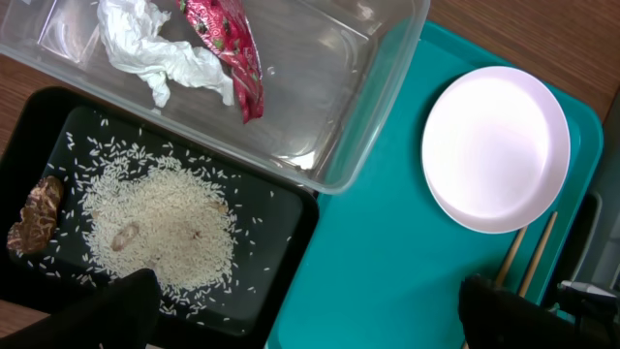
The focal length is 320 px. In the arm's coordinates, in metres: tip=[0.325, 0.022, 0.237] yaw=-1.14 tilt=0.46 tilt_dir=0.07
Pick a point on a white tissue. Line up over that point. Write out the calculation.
White tissue: at (151, 57)
Where the gripper would land: (271, 200)
Error right in the picture ≈ -0.107 m
Error up in the picture ≈ 0.128 m
Picture right, in the arm's axes = (cos(yaw), sin(yaw)) = (cos(-1.14), sin(-1.14)) = (0.418, -0.909)
Picture up, in the arm's axes = (-sin(yaw), cos(yaw)) = (0.909, 0.418)
Move = error right * picture right + error up * picture up = -0.107 * (0.418, -0.909) + 0.128 * (0.909, 0.418) = (0.072, 0.151) m
New position = tip + move = (0.325, 0.022) + (0.072, 0.151) = (0.397, 0.173) m
Length of the move = sqrt(0.072^2 + 0.151^2) = 0.167 m
Lined up before the move (within 0.02 m)? 0.167 >= 0.02, so no
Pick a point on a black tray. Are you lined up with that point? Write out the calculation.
Black tray: at (59, 112)
Where the gripper would land: (271, 200)
Error right in the picture ≈ -0.199 m
Error up in the picture ≈ 0.084 m
Picture right, in the arm's axes = (cos(yaw), sin(yaw)) = (cos(-1.14), sin(-1.14)) = (0.418, -0.909)
Picture up, in the arm's axes = (-sin(yaw), cos(yaw)) = (0.909, 0.418)
Move = error right * picture right + error up * picture up = -0.199 * (0.418, -0.909) + 0.084 * (0.909, 0.418) = (-0.007, 0.216) m
New position = tip + move = (0.325, 0.022) + (-0.007, 0.216) = (0.318, 0.238) m
Length of the move = sqrt((-0.007)^2 + 0.216^2) = 0.216 m
Lined up (within 0.02 m)? 0.216 >= 0.02, so no
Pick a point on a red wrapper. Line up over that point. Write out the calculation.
Red wrapper: at (216, 15)
Where the gripper would land: (271, 200)
Error right in the picture ≈ -0.053 m
Error up in the picture ≈ 0.171 m
Picture right, in the arm's axes = (cos(yaw), sin(yaw)) = (cos(-1.14), sin(-1.14)) = (0.418, -0.909)
Picture up, in the arm's axes = (-sin(yaw), cos(yaw)) = (0.909, 0.418)
Move = error right * picture right + error up * picture up = -0.053 * (0.418, -0.909) + 0.171 * (0.909, 0.418) = (0.133, 0.120) m
New position = tip + move = (0.325, 0.022) + (0.133, 0.120) = (0.458, 0.142) m
Length of the move = sqrt(0.133^2 + 0.120^2) = 0.179 m
Lined up before the move (within 0.02 m)? 0.179 >= 0.02, so no
